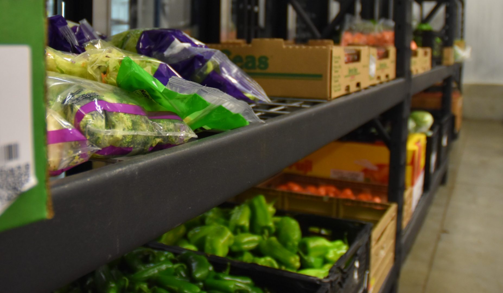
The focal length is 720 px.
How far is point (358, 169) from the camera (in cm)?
285.0
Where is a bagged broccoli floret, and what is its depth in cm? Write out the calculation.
Location: (193, 60)
Endpoints: (115, 34), (269, 101)
Apparent size = sqrt((269 - 115)^2 + (101 - 34)^2) = 168 px
Physical size: about 34.3 cm
Distance = focal length * physical size / apparent size = 720 * 34.3 / 168 = 147.0 cm
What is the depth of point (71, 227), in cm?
96.7
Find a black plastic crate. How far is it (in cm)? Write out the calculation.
Location: (431, 155)
Endpoints: (426, 191), (435, 124)
Apparent size = sqrt((435 - 426)^2 + (191 - 124)^2) = 68 px
Physical size: about 32.4 cm
Distance = focal length * physical size / apparent size = 720 * 32.4 / 68 = 343.1 cm
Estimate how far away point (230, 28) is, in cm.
381.9
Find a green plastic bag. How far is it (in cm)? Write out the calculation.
Location: (188, 99)
Endpoints: (117, 74), (260, 121)
Apparent size = sqrt((260 - 117)^2 + (121 - 74)^2) = 151 px
Physical size: about 25.1 cm
Distance = focal length * physical size / apparent size = 720 * 25.1 / 151 = 119.7 cm
